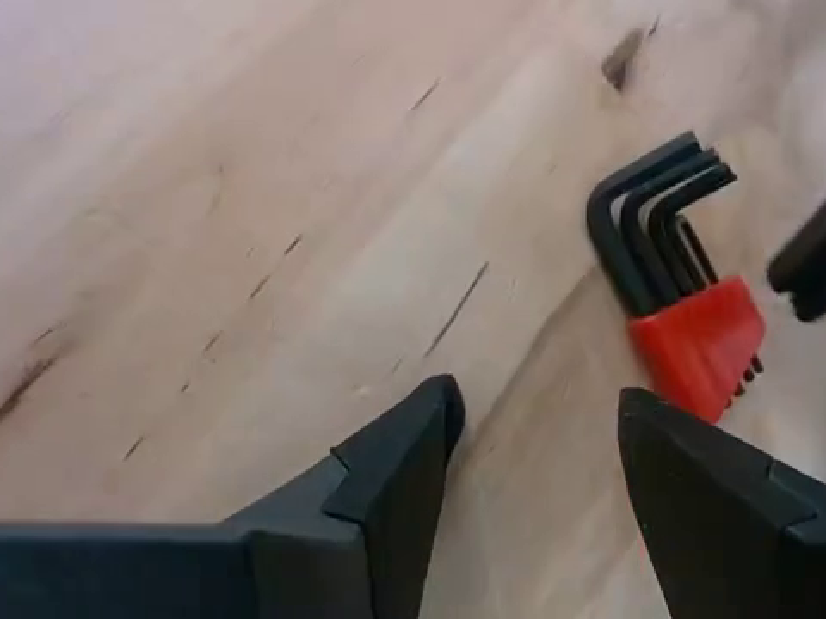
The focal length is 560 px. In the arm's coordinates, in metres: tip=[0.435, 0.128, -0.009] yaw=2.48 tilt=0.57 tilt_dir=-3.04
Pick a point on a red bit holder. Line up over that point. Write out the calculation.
Red bit holder: at (694, 325)
Where the gripper would land: (524, 409)
Error right in the picture ≈ 0.034 m
Error up in the picture ≈ 0.016 m
Picture right, in the arm's axes = (cos(yaw), sin(yaw)) = (cos(2.48), sin(2.48)) = (-0.789, 0.614)
Picture up, in the arm's axes = (-sin(yaw), cos(yaw)) = (-0.614, -0.789)
Move = error right · picture right + error up · picture up = 0.034 · (-0.789, 0.614) + 0.016 · (-0.614, -0.789) = (-0.037, 0.008) m
New position = tip + move = (0.435, 0.128) + (-0.037, 0.008) = (0.398, 0.136) m
Distance to move = √((-0.037)² + 0.008²) = 0.038 m
Lined up already (within 0.02 m)? 0.038 ≥ 0.02, so no
